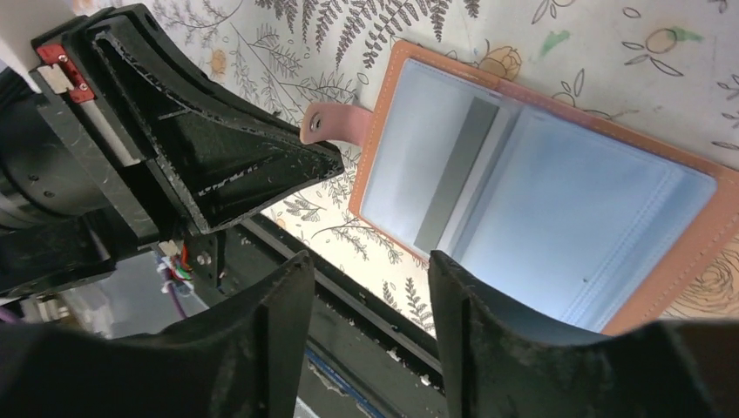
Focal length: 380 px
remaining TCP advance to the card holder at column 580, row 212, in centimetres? 1.6 cm
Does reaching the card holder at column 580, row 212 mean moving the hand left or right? right
